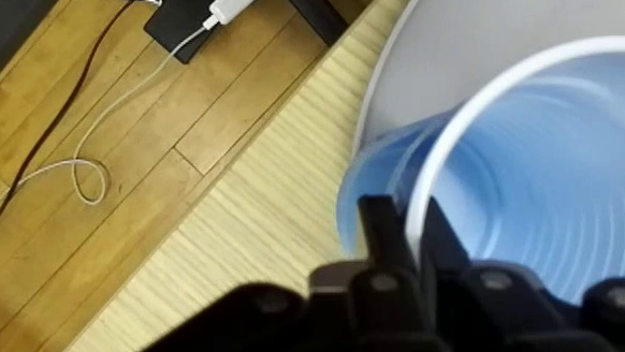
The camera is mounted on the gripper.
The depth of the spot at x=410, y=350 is 10.3 centimetres.
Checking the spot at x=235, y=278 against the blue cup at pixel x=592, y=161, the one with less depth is the blue cup at pixel x=592, y=161.
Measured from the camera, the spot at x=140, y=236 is 103.6 centimetres away.
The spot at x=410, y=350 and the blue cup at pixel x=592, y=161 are 13.9 centimetres apart.
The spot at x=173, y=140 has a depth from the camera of 101.5 centimetres.
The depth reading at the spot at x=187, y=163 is 101.9 centimetres.
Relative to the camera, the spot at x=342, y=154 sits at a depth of 30.6 centimetres.
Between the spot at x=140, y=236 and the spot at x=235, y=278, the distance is 75.1 centimetres.
